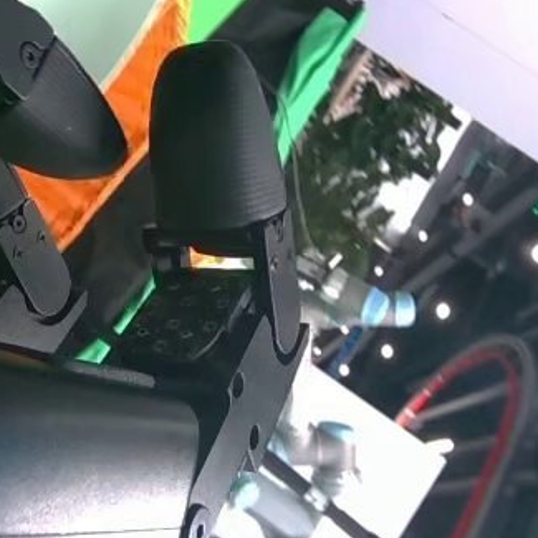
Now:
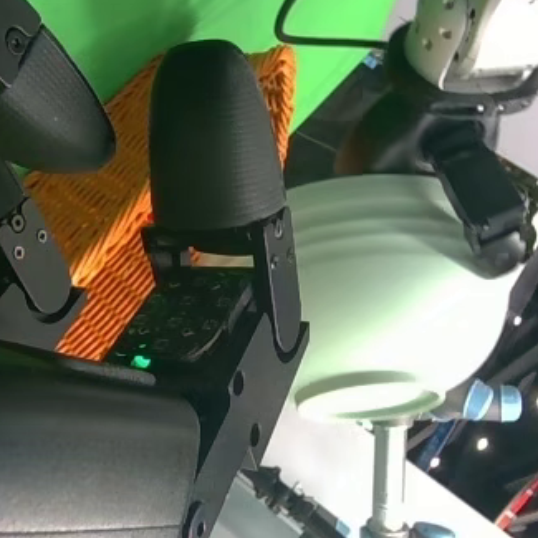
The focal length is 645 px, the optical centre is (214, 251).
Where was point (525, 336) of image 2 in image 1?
[429, 250]
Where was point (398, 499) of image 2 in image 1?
[304, 401]
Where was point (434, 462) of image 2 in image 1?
[343, 370]
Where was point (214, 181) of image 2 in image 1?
moved
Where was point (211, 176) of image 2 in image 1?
moved
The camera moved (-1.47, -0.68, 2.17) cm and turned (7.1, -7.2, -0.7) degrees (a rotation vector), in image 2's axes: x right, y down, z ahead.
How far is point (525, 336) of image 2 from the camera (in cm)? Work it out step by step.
In image 1: (429, 250)
Lens distortion: small
Corrected for the turn = (429, 250) rotated by (-7.1, 7.2, 0.7) degrees = (525, 336)
Parallax in x = 525 - 525 = 0 px, too small to triangulate
Estimated depth ≈ 573.3 cm
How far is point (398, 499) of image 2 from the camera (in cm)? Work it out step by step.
In image 1: (304, 401)
Lens distortion: small
Corrected for the turn = (304, 401) rotated by (-7.1, 7.2, 0.7) degrees = (391, 495)
Parallax in x = 391 - 398 = -7 px, too small to triangulate
Estimated depth ≈ 170.6 cm
